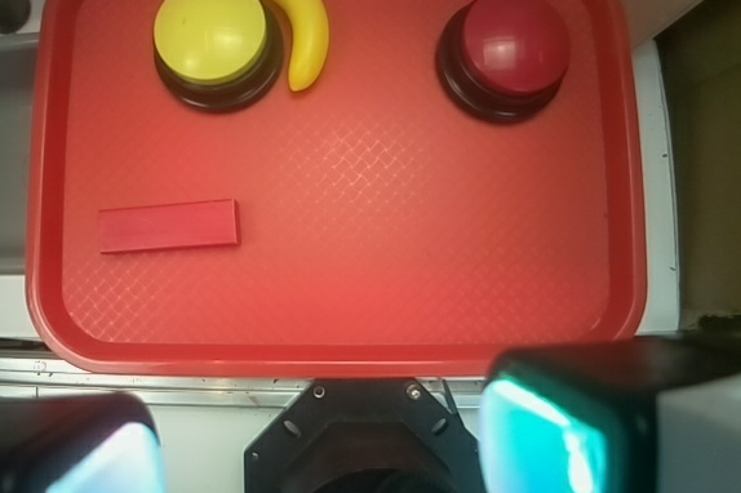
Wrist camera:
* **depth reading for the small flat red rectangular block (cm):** 28
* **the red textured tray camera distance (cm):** 28
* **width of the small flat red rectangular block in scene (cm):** 3
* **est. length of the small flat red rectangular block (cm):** 9
